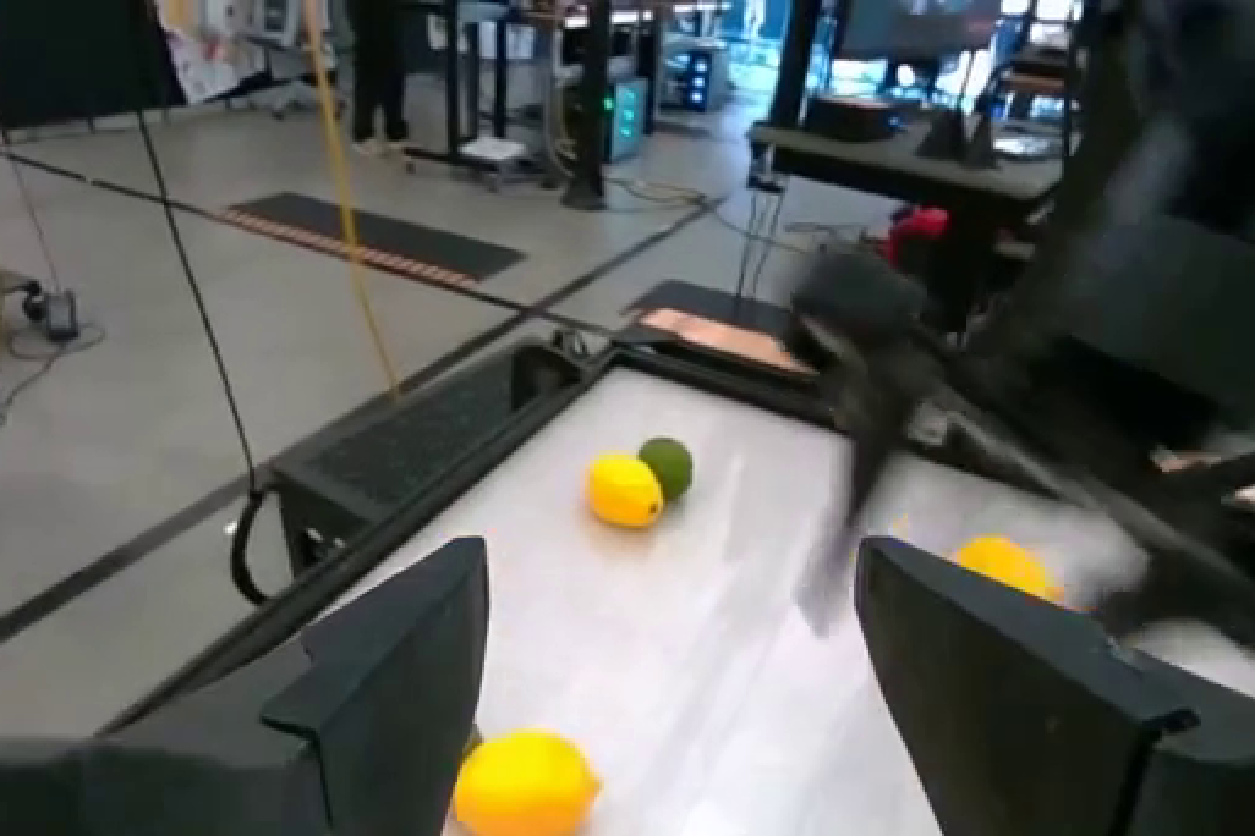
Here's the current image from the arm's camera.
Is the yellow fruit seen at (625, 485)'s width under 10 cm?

Yes.

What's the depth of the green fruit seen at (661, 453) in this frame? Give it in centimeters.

63.0

